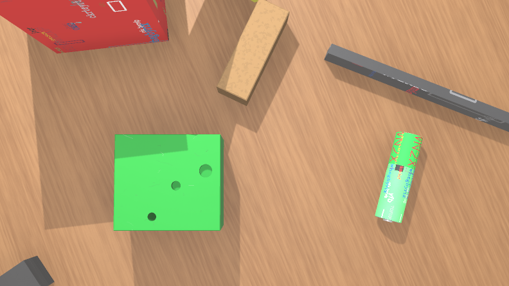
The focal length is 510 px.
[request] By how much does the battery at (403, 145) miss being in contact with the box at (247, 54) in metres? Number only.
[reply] 0.118
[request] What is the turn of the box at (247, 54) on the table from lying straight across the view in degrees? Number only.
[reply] 64
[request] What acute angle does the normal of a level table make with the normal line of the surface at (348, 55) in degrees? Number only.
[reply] 0
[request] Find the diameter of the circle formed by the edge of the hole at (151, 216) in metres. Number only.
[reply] 0.006
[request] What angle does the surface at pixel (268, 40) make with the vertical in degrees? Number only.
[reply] 90
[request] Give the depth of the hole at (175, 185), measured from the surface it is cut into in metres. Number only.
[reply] 0.005
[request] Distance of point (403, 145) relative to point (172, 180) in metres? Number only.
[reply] 0.181
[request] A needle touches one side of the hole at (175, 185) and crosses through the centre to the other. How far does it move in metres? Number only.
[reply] 0.007
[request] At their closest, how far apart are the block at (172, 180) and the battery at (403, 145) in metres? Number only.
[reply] 0.121
